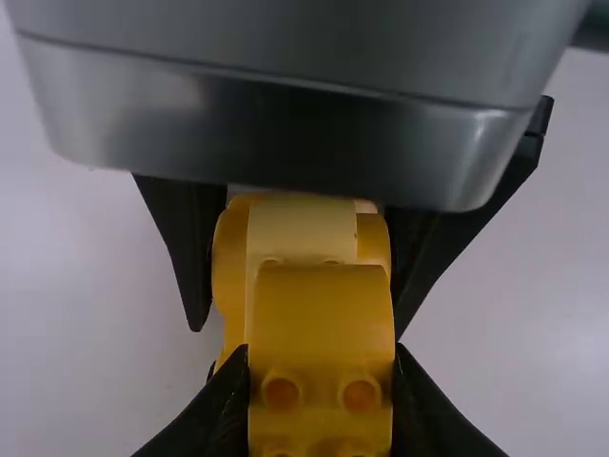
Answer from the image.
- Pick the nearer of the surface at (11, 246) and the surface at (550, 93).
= surface at (11, 246)
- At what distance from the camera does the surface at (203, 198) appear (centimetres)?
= 10.4
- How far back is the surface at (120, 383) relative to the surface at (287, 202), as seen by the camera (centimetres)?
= 3.4
